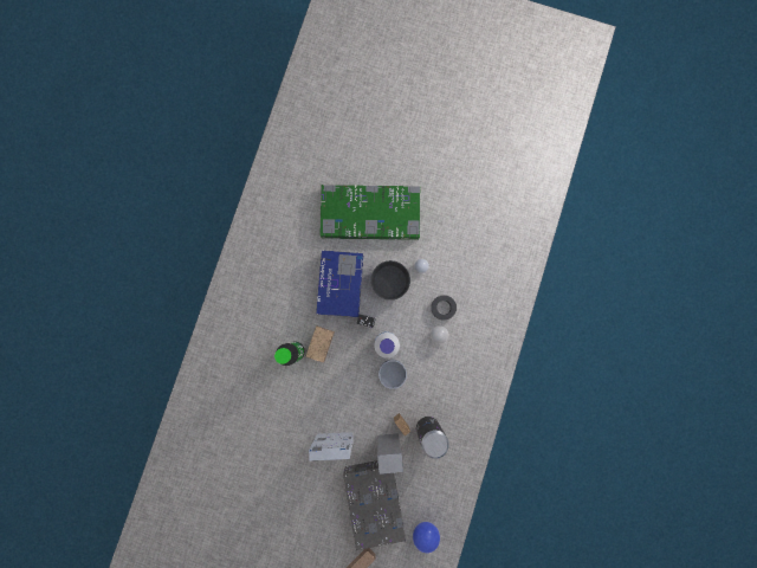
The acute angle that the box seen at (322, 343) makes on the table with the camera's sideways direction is 71°.
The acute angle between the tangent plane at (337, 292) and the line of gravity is 90°.
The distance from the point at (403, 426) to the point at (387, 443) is 2 in.
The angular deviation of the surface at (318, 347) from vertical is 90°.
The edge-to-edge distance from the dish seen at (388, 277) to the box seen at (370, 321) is 2 in.
